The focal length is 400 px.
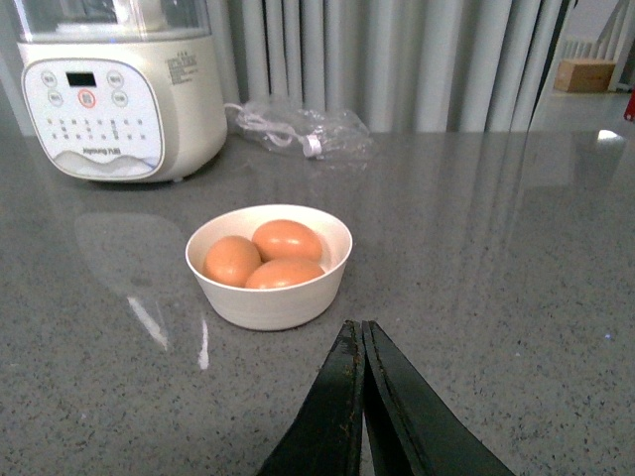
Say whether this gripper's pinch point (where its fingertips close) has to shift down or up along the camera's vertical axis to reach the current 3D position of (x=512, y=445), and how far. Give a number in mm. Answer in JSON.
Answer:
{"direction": "down", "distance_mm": 82}

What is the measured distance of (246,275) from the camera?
0.901 ft

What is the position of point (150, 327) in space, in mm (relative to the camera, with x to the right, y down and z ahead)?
(-120, 60, 280)

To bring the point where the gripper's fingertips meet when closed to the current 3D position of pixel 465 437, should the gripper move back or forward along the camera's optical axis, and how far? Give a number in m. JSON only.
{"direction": "back", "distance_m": 0.038}

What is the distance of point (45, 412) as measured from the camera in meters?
0.221

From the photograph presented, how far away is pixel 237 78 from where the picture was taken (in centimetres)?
69.8

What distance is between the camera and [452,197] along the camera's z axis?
46.6 centimetres

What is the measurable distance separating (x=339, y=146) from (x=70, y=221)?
35.8 centimetres

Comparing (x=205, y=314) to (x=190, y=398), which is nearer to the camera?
(x=190, y=398)

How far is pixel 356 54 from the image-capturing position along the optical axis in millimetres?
685

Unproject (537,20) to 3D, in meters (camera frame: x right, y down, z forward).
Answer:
(0.357, -0.364, 0.639)

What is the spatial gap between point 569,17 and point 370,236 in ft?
1.875

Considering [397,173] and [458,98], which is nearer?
[397,173]

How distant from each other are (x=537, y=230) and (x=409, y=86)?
0.425 metres

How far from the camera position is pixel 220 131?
559 mm

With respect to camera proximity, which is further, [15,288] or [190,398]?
[15,288]

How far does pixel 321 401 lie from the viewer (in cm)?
7.1

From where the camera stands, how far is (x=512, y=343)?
0.262 meters

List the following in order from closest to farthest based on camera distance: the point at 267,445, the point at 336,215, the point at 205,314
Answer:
the point at 267,445
the point at 205,314
the point at 336,215

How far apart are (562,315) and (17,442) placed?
348mm

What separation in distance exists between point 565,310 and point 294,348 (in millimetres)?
201

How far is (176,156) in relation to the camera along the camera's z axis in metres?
0.476

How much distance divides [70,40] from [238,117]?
295 mm

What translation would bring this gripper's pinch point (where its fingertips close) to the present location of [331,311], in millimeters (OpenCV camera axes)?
(2, 28, 191)

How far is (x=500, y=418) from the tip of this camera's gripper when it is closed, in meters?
0.163

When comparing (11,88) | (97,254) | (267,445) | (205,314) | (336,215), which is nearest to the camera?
(267,445)

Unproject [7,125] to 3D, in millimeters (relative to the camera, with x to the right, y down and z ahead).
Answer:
(-569, -216, 716)
